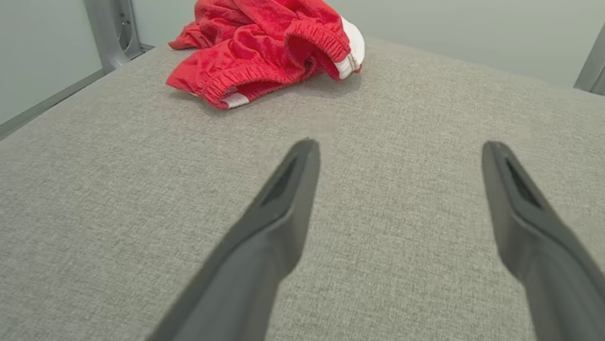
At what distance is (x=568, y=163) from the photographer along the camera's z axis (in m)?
0.288

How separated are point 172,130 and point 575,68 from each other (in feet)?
2.258

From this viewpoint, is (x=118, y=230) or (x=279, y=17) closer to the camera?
(x=118, y=230)

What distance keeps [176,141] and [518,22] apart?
0.619 m

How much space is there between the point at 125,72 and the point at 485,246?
34.6 centimetres

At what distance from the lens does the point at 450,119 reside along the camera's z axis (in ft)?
1.071

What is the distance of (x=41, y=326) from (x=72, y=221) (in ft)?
0.202

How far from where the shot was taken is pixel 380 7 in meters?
0.727

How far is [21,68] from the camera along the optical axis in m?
0.752

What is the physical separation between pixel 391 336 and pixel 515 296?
7.4 cm

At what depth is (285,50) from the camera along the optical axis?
345mm

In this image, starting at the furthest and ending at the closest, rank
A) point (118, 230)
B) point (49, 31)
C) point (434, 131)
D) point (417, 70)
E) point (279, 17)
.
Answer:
point (49, 31) → point (417, 70) → point (279, 17) → point (434, 131) → point (118, 230)

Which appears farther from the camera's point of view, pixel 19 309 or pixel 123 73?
pixel 123 73

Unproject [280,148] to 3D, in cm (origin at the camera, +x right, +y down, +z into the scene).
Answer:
(-1.5, -1.6, 30.0)

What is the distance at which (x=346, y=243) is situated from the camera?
240 mm

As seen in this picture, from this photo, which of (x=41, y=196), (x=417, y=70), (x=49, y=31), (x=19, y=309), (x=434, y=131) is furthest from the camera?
(x=49, y=31)

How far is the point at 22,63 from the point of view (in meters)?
0.749

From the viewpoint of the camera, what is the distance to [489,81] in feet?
1.299

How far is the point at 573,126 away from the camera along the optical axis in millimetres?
331

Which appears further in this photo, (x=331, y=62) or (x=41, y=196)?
(x=331, y=62)

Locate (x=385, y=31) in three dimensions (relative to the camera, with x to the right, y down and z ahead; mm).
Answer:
(158, -271, 751)

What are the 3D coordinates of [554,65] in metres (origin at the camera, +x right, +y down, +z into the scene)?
(0.461, -0.192, 0.656)

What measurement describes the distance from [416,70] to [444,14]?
366 mm
